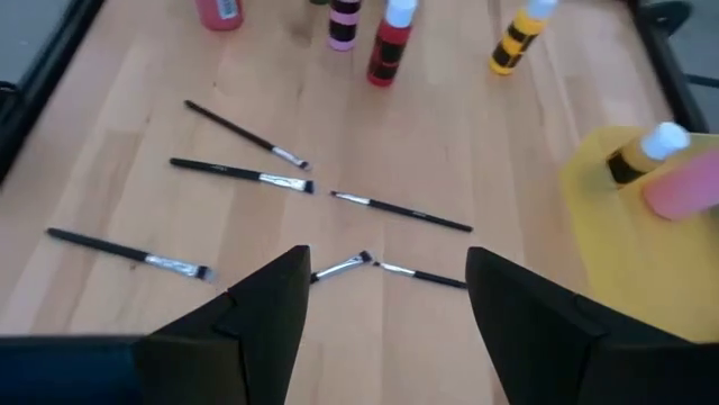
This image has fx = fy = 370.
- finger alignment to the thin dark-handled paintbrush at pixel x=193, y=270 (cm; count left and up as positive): 14.4, -10.1
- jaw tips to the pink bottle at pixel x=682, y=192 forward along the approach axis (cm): 25.1
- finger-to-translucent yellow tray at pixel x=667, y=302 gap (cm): 39.1
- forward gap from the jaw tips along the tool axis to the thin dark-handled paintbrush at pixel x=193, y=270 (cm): 15.9
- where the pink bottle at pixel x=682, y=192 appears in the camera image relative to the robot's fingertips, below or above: above
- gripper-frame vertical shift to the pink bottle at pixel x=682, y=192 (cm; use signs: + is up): -6.7
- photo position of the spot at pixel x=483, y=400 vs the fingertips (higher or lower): lower
